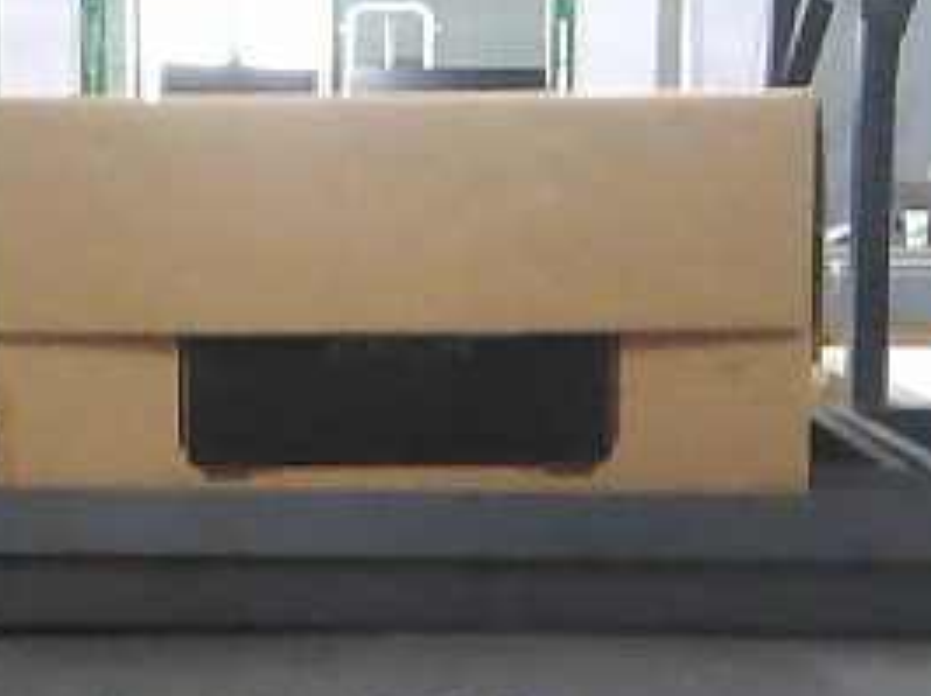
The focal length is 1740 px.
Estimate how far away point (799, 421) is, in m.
0.960
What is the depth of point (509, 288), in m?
0.941
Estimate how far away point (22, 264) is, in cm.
94.5
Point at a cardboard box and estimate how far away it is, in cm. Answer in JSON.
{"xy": [432, 267], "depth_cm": 94.0}
